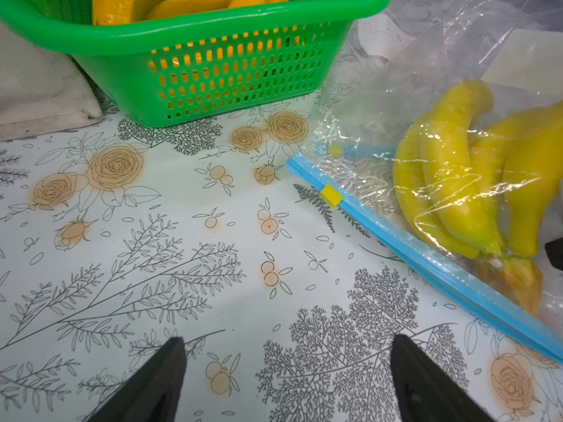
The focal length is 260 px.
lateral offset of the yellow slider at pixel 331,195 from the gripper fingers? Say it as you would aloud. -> right: three centimetres
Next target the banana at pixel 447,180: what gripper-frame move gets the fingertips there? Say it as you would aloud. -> right: eleven centimetres, up: two centimetres and forward: ten centimetres
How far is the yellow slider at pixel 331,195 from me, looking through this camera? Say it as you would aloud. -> nineteen centimetres
